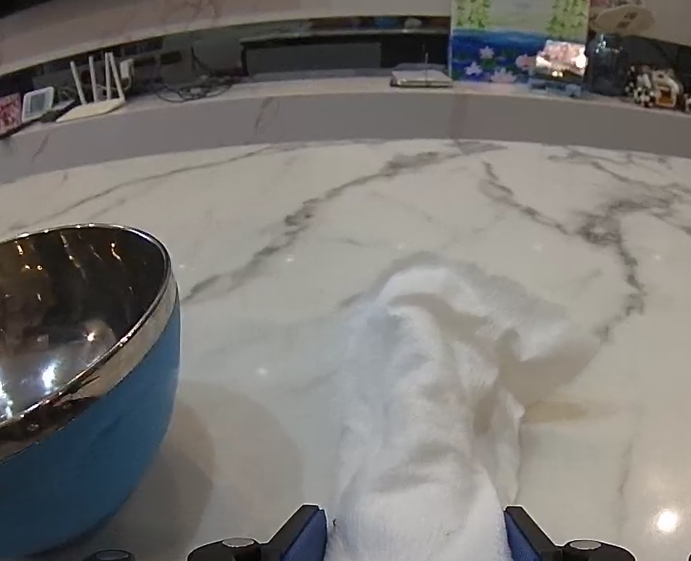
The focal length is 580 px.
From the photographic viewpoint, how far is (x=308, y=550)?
0.343 ft

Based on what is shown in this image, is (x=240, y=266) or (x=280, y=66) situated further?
(x=280, y=66)

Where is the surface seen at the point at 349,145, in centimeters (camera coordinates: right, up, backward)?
(0.2, 12.7, -53.6)

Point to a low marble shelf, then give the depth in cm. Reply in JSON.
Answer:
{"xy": [337, 108], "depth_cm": 140.4}

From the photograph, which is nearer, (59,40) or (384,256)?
(384,256)

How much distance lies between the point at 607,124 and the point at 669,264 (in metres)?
1.195

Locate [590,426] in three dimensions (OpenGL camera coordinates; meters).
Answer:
(0.088, -0.051, -0.192)

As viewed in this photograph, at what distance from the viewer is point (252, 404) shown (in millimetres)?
216

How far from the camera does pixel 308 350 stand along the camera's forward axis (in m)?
0.245

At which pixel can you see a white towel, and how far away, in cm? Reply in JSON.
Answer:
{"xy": [431, 418], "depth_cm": 13.6}

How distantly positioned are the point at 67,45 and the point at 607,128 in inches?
62.71

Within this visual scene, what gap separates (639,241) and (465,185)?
13.8 cm

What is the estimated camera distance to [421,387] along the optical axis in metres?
0.144

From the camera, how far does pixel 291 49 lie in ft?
5.289

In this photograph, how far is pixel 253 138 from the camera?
1452 millimetres

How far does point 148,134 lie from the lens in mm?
1454

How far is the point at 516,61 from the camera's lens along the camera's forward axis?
149.2 cm

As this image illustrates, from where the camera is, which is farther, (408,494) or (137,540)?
(137,540)

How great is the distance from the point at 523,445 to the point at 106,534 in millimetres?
144

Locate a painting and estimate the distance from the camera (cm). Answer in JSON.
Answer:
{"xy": [515, 35], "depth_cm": 146.6}
